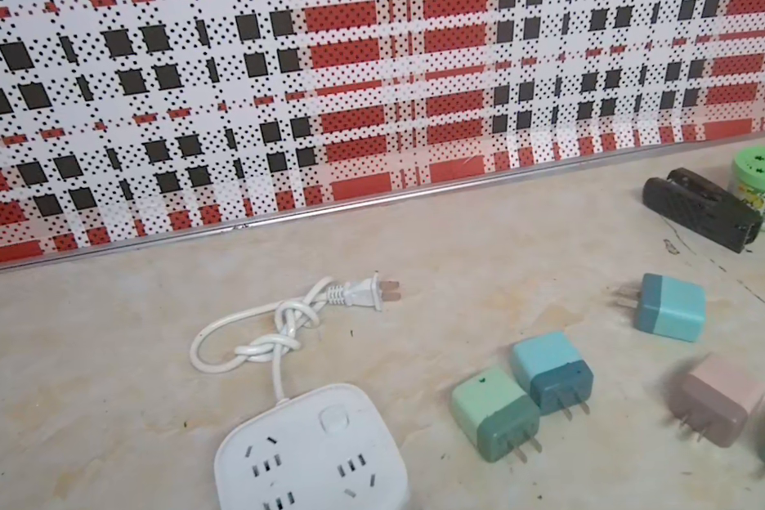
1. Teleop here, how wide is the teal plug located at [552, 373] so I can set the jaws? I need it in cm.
Approx. 4cm.
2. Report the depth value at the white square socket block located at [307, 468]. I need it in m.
Approx. 0.31m.
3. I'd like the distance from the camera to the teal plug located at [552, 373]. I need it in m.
Approx. 0.37m.
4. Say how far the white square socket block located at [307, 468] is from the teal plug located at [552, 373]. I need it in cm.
Approx. 16cm.
